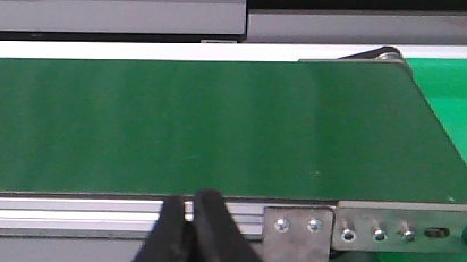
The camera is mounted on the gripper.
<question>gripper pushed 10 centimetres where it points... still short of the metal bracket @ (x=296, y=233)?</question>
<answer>yes</answer>
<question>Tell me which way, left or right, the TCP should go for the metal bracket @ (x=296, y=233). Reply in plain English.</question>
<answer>Compared with the jaws, the metal bracket @ (x=296, y=233) is off to the right.</answer>
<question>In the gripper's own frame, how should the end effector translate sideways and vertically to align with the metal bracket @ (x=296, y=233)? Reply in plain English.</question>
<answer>The in-plane displacement from the gripper axis to the metal bracket @ (x=296, y=233) amounts to 5.0 centimetres to the right and 9.5 centimetres down.</answer>
